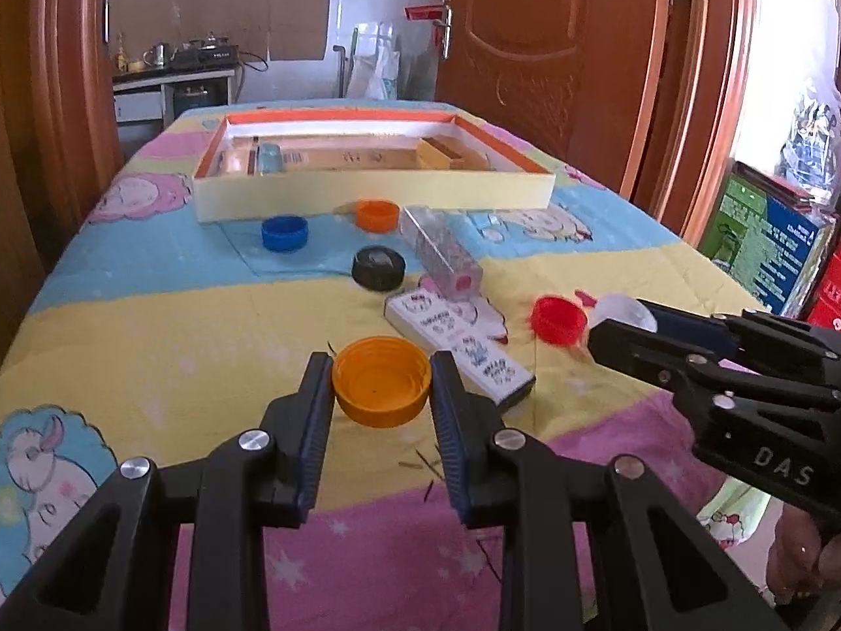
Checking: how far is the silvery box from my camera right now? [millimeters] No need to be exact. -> 228 millimeters
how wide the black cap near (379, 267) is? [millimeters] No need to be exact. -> 29 millimeters
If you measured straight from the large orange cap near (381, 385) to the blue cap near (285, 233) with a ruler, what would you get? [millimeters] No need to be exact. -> 167 millimeters
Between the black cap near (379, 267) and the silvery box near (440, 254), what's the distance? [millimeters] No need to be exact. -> 36 millimeters
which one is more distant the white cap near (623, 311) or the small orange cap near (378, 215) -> The small orange cap
